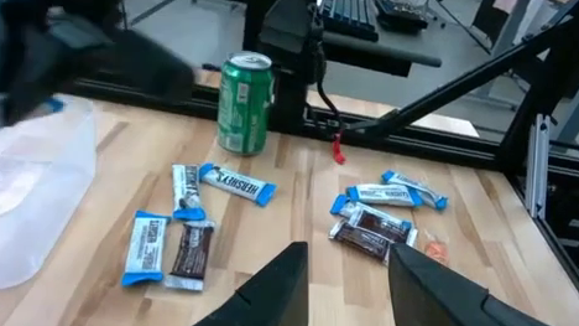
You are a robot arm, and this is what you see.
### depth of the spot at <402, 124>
23.5 inches

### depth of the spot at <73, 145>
15.5 inches

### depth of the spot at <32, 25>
9.9 inches

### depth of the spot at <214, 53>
120.3 inches

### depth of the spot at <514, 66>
21.2 inches

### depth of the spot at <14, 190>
16.4 inches

